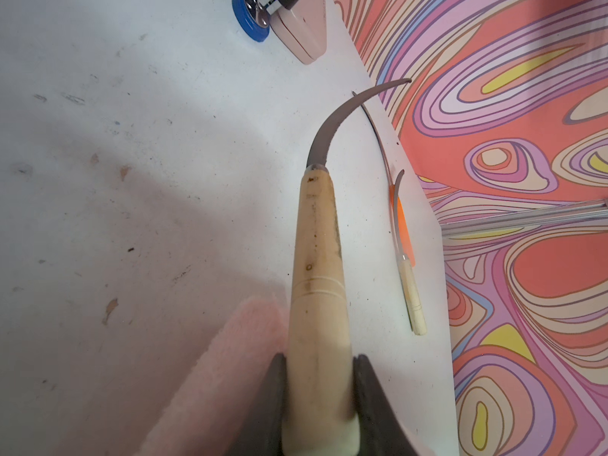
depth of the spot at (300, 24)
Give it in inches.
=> 9.5 inches.
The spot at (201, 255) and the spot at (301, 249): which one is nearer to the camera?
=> The spot at (301, 249).
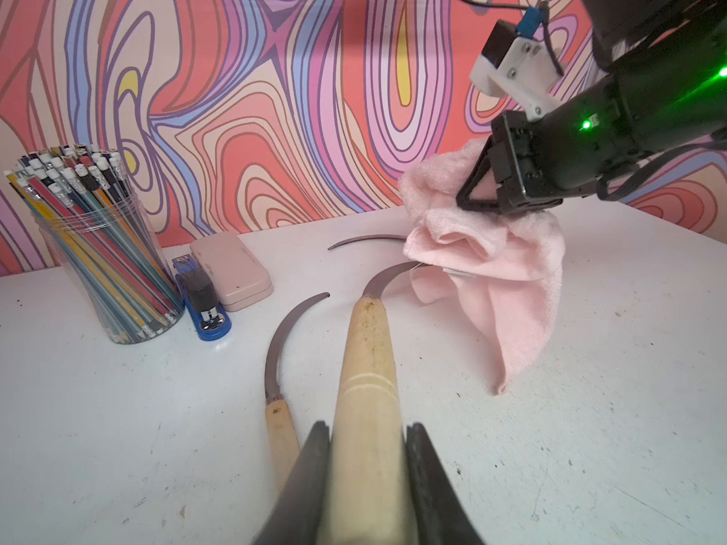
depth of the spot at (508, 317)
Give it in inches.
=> 11.3 inches.
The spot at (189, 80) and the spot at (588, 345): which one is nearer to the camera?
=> The spot at (588, 345).
